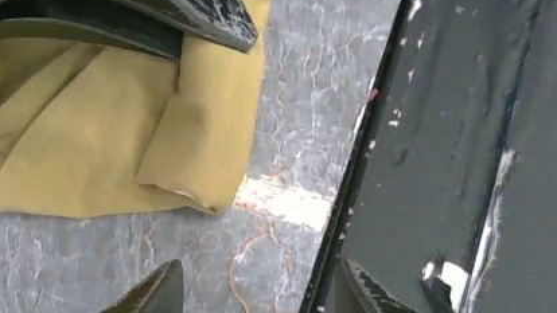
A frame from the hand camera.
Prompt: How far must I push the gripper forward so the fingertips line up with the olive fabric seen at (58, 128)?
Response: 7.7cm

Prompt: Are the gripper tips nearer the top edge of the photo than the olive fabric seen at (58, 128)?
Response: no

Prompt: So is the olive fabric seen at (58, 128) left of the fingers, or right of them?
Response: left

